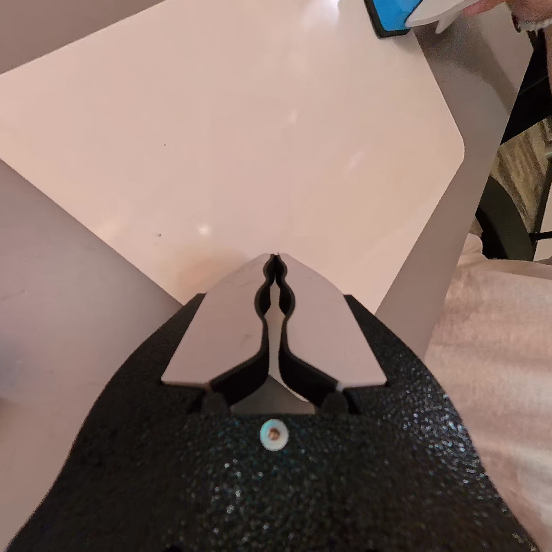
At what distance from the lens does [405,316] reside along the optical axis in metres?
0.209

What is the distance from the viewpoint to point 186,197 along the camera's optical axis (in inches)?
4.93

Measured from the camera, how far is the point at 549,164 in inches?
108.13

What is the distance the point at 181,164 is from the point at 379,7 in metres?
0.210

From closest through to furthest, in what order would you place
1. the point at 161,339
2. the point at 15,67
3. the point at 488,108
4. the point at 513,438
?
the point at 161,339
the point at 15,67
the point at 513,438
the point at 488,108

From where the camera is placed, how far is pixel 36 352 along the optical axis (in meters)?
0.097

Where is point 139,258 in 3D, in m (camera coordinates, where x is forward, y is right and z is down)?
(0.114, -0.068, -0.009)

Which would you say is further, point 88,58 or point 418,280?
point 418,280

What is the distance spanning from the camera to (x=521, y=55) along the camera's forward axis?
0.346 meters

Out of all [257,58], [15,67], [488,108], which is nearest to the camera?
[15,67]

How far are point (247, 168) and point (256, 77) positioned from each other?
0.195 ft

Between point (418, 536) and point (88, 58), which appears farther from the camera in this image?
point (88, 58)

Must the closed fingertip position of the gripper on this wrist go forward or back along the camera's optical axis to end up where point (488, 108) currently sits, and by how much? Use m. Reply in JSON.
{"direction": "forward", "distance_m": 0.151}

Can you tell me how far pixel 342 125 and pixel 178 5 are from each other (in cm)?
12.1

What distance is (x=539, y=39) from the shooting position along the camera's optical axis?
437 mm

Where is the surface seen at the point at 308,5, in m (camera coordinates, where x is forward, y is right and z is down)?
(0.166, 0.024, -0.194)

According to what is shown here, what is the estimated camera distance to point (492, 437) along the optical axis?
0.199 metres

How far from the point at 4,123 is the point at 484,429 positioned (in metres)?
0.370

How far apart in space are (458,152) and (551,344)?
0.685 feet

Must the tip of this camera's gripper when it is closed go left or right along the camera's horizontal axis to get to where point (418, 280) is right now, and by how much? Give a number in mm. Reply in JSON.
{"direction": "right", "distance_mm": 135}

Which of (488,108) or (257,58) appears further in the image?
(488,108)

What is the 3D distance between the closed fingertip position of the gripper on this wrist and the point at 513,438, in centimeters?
24.7

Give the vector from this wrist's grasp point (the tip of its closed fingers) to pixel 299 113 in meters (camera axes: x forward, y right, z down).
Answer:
(0.017, 0.016, -0.102)

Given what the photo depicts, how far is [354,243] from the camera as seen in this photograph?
7.15 inches

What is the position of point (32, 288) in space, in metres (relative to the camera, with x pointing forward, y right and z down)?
(0.097, -0.102, 0.005)

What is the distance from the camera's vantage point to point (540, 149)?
258.7 centimetres

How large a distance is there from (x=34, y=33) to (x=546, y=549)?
1.444ft
